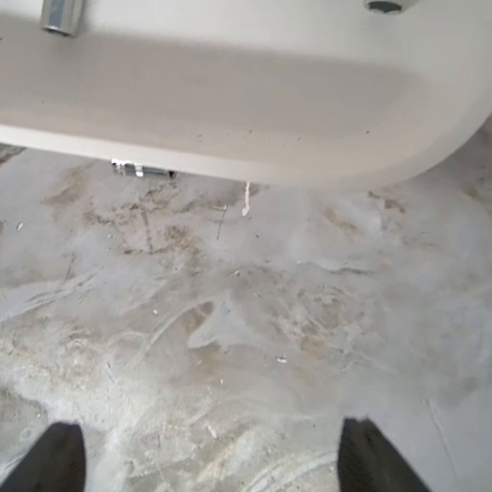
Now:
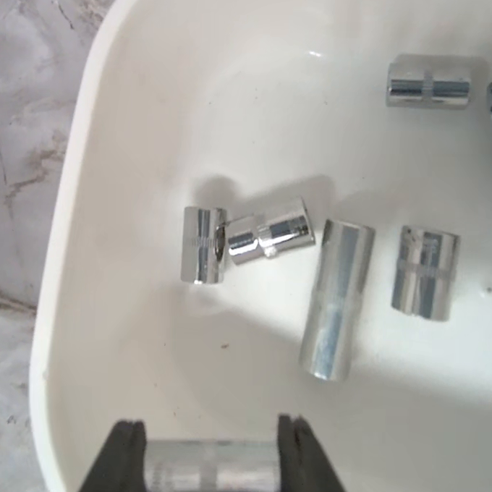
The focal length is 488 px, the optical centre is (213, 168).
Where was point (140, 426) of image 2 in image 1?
on the gripper
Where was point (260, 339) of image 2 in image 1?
[23, 27]
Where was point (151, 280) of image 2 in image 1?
out of view
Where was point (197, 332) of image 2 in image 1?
out of view
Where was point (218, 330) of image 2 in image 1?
[1, 21]
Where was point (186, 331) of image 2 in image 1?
out of view
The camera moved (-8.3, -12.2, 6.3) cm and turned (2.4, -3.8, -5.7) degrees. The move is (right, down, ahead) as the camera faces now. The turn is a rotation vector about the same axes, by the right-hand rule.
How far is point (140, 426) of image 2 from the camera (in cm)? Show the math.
Match in image 1: it moves with the camera, so can't triangulate
Depth by eye ≈ 9.1 cm
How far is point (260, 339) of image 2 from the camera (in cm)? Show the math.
Match in image 1: (23, 27)
Lens distortion: small, but non-square pixels can throw off triangulation
Depth by eye ≈ 17.8 cm
